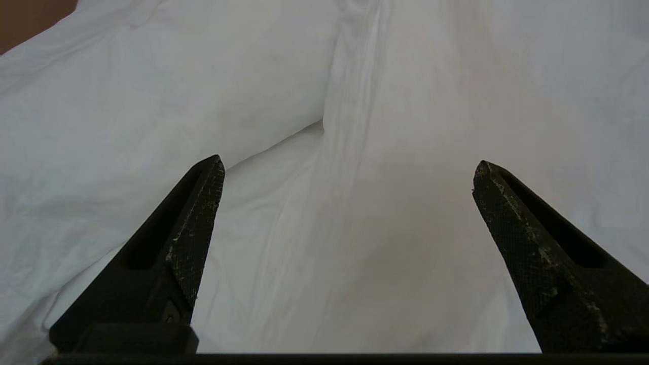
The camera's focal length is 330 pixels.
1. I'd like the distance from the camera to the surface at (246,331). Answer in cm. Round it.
I'd estimate 36 centimetres.
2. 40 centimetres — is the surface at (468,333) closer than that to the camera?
yes
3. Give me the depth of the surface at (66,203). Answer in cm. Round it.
About 39 centimetres.
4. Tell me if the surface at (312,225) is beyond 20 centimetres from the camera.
yes
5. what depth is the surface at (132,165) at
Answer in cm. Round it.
38 centimetres, roughly.
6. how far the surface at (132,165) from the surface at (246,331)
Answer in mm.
That's roughly 229 millimetres.
